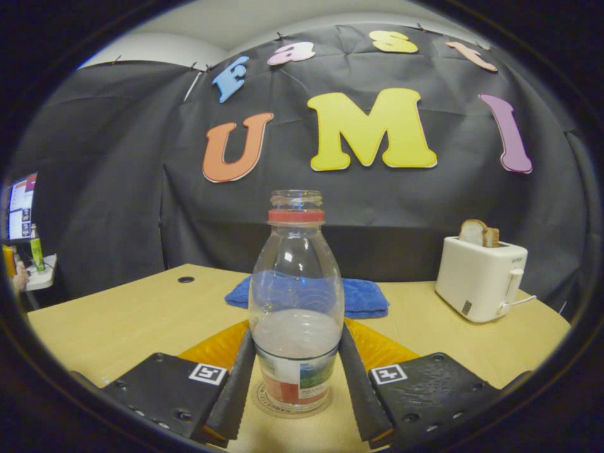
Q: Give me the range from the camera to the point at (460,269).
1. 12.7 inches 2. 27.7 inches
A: 1
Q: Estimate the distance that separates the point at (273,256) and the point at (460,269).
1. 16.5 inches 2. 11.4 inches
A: 1
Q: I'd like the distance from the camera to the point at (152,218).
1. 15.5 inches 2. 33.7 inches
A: 2
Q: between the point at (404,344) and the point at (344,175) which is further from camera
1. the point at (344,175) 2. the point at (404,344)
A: 1
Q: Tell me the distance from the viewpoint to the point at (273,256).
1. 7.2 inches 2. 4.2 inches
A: 2
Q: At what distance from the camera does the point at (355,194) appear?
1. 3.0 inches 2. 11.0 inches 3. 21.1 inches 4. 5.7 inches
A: 3
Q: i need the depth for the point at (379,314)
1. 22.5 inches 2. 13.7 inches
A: 2
